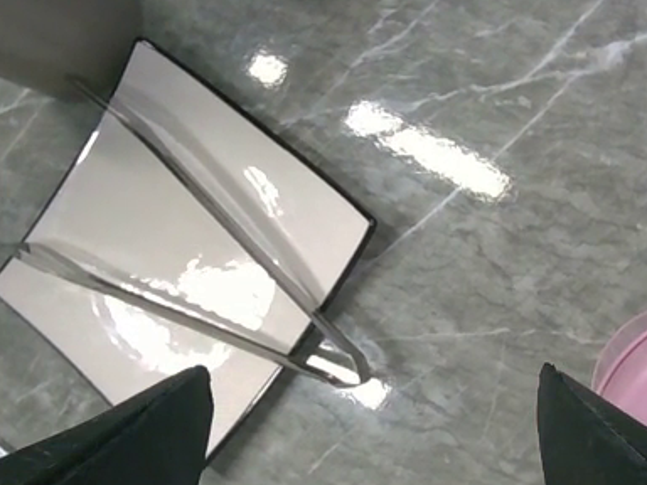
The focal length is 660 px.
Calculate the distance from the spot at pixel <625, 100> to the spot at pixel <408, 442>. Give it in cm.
23.8 cm.
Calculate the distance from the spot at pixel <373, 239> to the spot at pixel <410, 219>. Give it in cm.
2.7 cm.
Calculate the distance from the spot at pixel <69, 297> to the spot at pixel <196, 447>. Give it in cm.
37.7 cm.
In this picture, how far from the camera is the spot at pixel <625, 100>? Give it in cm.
36.6 cm.
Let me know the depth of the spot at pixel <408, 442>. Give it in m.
0.398 m.
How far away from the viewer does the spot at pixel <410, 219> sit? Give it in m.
0.409 m.
